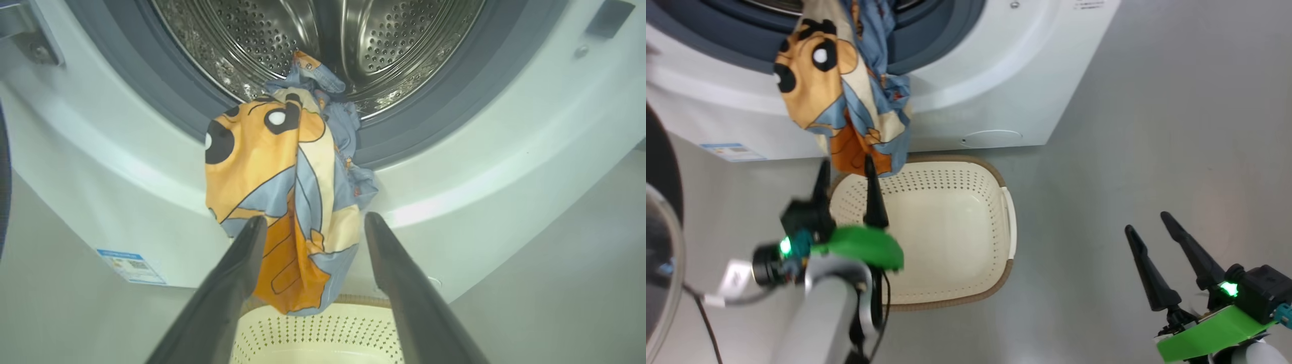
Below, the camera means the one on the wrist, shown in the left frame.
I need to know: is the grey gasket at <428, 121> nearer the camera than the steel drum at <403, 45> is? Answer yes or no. Yes.
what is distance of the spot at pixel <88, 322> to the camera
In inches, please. 15.5 in from the camera.
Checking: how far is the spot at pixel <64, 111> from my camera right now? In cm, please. Maybe 20.4 cm.
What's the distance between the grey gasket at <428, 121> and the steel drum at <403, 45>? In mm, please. I get 359 mm.
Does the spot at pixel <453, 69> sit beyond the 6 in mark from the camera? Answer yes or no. Yes.
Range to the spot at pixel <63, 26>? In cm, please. Roughly 16.3 cm.
